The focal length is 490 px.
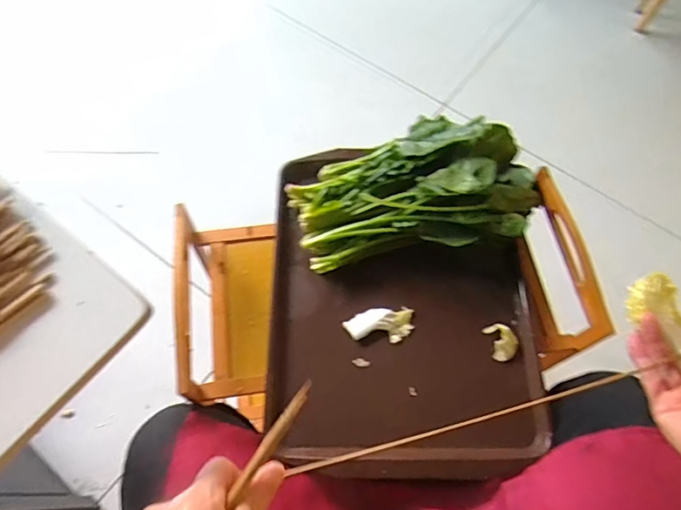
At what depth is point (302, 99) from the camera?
142.0 centimetres

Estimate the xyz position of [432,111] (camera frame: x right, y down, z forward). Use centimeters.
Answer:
(23.9, -37.2, 127.0)

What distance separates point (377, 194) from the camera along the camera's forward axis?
2.071 feet

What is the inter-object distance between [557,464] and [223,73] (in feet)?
4.514

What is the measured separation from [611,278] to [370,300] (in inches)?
41.31

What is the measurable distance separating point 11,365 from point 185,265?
0.288 m

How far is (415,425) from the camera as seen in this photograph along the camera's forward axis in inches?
22.01

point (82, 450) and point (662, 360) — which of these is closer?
point (662, 360)

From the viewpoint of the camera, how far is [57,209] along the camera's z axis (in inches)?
43.63

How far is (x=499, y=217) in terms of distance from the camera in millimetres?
598

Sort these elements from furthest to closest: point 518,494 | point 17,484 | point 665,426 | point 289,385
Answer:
point 17,484 > point 289,385 > point 518,494 > point 665,426

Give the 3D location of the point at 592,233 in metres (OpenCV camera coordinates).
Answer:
(0.709, -0.060, 1.377)

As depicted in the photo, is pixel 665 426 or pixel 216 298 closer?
pixel 665 426

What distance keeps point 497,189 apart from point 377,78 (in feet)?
2.758

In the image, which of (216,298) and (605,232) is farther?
(605,232)

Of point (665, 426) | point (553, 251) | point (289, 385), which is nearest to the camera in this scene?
point (665, 426)

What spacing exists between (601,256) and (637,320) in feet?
3.397

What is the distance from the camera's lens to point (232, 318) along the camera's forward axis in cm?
60.6

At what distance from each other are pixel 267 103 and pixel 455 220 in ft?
3.243

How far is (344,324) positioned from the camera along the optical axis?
0.599 metres

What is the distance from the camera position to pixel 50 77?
4.612ft

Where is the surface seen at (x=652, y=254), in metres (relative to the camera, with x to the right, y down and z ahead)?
(0.795, -0.001, 1.246)

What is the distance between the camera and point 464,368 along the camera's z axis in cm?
59.1
